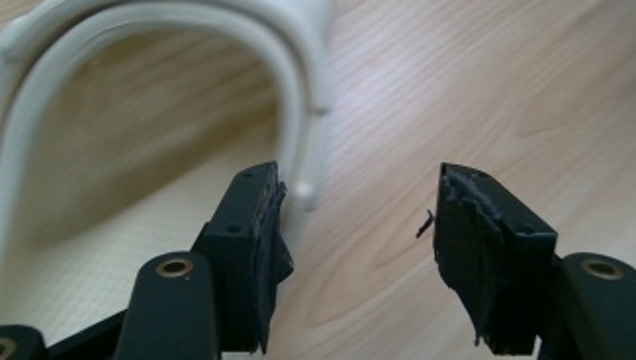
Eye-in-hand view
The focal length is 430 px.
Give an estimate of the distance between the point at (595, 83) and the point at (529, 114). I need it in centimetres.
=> Around 5.4 centimetres.
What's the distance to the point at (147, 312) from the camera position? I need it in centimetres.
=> I'd say 6.1 centimetres.
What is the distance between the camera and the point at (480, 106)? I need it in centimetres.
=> 22.5 centimetres, roughly.
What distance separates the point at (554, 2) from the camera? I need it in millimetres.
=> I'd estimate 260 millimetres.
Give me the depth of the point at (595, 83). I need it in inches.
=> Maybe 9.7 inches.
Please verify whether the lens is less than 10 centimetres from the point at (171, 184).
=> no
